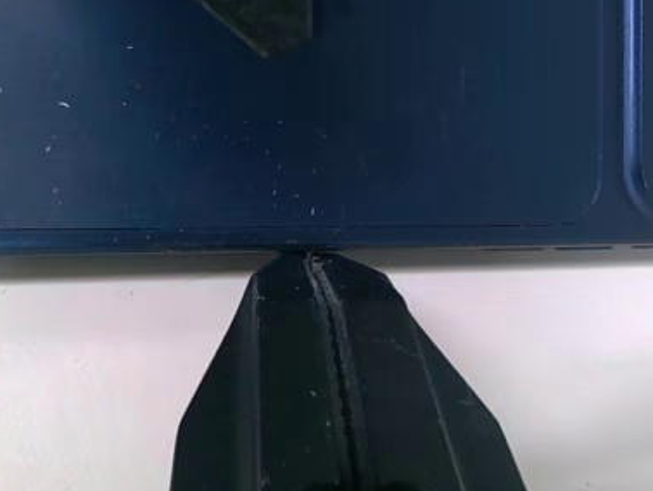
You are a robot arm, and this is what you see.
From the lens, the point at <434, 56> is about 104 millimeters away.
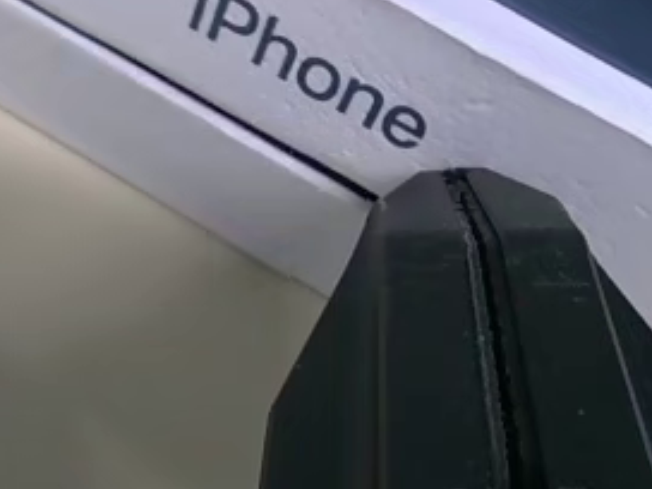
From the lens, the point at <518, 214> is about 84 millimeters away.
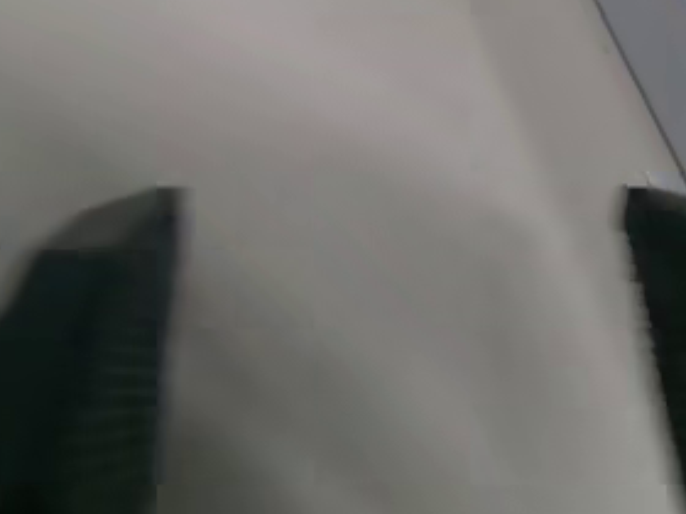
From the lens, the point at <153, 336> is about 100 millimeters away.
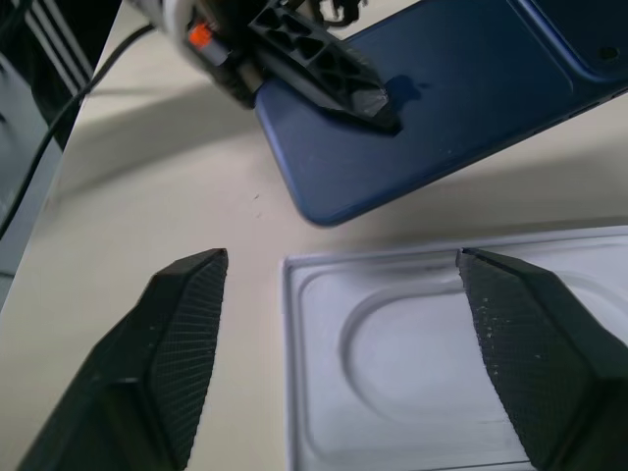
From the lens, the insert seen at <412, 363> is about 170 millimeters away.
